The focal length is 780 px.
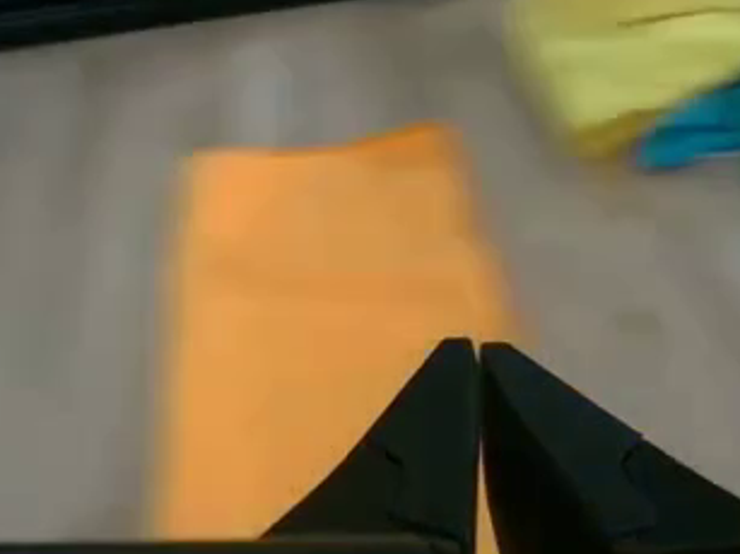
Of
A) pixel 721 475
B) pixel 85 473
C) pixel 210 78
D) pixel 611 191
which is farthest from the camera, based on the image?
pixel 210 78

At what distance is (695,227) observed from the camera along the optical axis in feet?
1.24

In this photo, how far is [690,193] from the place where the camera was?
15.61 inches

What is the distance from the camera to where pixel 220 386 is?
1.111 ft

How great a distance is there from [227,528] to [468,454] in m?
0.23

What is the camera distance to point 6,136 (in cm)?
51.0

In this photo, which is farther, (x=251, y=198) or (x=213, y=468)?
(x=251, y=198)

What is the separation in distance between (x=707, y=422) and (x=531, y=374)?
0.787 ft

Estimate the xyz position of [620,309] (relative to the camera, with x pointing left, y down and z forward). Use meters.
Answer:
(-0.113, 0.014, 0.346)

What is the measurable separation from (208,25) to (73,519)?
0.41m

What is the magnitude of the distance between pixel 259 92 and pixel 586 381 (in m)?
0.30

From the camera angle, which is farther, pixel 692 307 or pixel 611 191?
pixel 611 191

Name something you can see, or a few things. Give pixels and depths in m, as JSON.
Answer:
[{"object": "orange towel", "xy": [329, 314], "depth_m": 0.363}]

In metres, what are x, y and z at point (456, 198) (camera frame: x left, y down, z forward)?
(-0.047, -0.042, 0.414)

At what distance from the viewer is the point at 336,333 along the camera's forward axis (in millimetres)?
353

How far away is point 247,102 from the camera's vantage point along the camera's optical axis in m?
0.51

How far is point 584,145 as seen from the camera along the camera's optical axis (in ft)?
1.39

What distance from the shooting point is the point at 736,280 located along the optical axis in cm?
35.0
